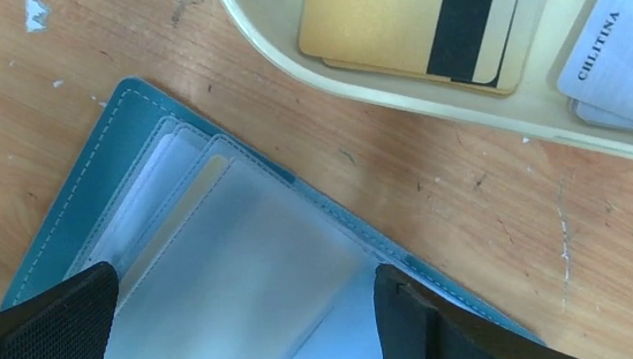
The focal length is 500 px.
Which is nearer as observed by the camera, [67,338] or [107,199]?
[67,338]

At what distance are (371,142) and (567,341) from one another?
9.5cm

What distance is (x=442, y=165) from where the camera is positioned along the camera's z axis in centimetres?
15.6

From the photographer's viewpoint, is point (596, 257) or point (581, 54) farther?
point (596, 257)

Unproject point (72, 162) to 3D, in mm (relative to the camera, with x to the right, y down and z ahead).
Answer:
(-77, -6, 150)

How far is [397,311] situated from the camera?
126 millimetres

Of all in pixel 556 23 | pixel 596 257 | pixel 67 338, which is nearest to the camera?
pixel 67 338

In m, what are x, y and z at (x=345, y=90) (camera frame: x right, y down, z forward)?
(0.006, -0.018, 0.107)

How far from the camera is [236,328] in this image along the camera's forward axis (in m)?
0.150

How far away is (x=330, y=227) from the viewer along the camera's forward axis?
0.150 metres

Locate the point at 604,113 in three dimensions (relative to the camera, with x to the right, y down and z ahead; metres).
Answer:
(0.078, -0.018, 0.146)

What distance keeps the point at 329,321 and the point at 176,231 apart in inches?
2.19

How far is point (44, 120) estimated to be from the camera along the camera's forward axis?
147 millimetres

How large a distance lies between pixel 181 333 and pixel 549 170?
0.403 ft

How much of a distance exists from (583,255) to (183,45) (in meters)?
0.140

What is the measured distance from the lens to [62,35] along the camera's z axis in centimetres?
14.2

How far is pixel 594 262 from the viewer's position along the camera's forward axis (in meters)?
0.165

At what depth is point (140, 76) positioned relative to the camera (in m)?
0.146

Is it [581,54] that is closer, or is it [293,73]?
[293,73]

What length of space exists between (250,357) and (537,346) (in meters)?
0.091

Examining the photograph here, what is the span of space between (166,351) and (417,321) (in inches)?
3.25

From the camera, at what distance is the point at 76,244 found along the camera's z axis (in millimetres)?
154

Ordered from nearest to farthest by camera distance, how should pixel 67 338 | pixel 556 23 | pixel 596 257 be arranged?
pixel 67 338
pixel 556 23
pixel 596 257
